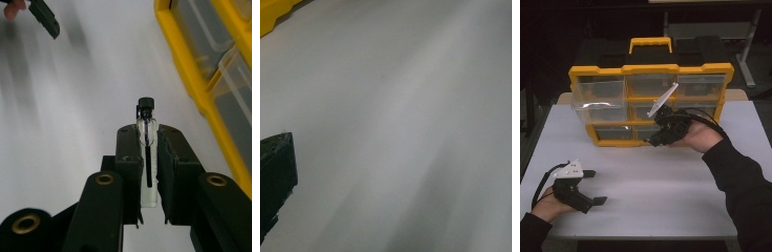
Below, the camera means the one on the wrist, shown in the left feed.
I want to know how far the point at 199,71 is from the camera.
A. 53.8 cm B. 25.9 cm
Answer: B.
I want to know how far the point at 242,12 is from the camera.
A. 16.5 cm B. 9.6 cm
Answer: A.
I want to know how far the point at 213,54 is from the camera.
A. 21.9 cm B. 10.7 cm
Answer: A.
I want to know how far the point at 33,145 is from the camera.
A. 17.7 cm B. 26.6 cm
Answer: B.
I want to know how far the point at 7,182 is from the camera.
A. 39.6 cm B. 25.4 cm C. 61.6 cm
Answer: B.
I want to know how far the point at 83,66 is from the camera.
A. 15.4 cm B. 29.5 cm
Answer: B.
